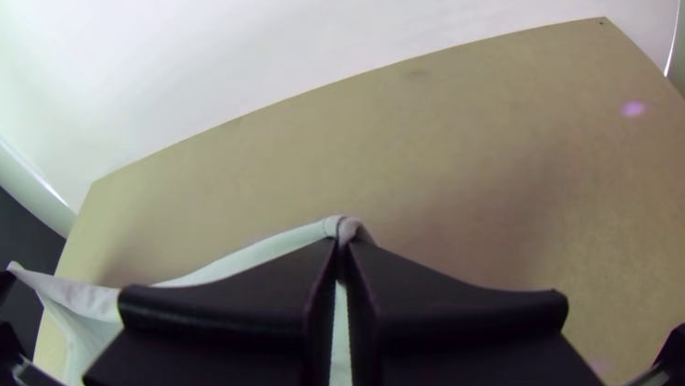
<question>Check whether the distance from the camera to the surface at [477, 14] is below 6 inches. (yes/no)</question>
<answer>No.</answer>
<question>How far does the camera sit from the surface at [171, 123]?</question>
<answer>539 millimeters or so.</answer>
